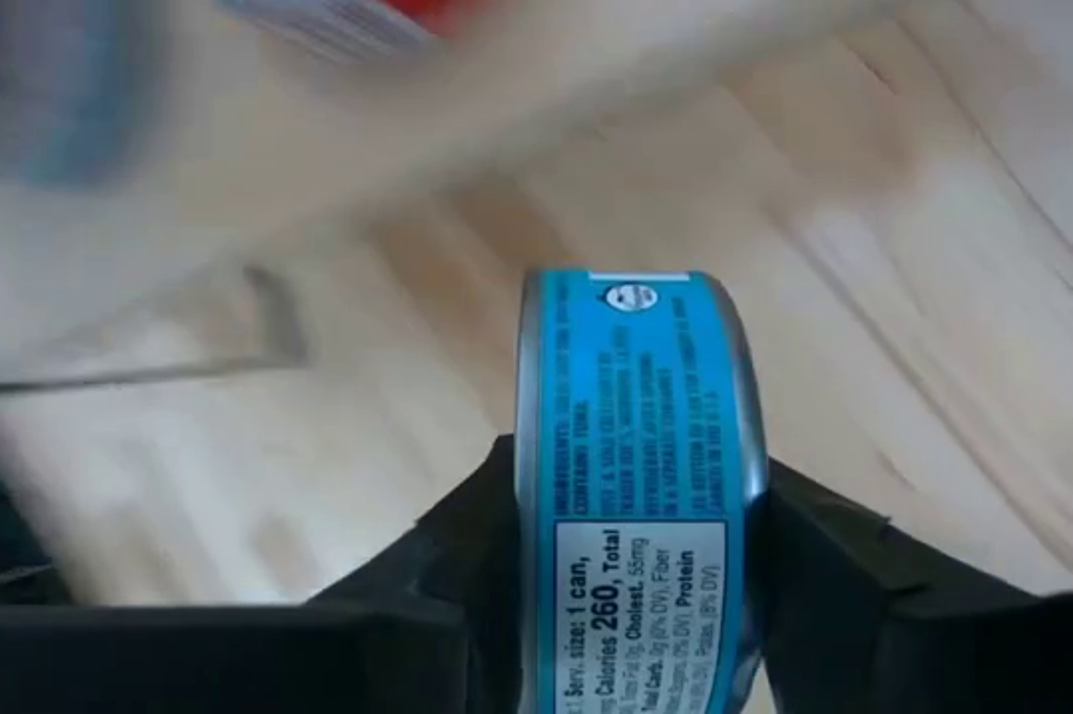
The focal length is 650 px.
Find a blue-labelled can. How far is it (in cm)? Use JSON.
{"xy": [643, 448], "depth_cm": 8.6}
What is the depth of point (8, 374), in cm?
44.7
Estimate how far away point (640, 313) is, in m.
0.098
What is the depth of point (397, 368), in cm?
33.3
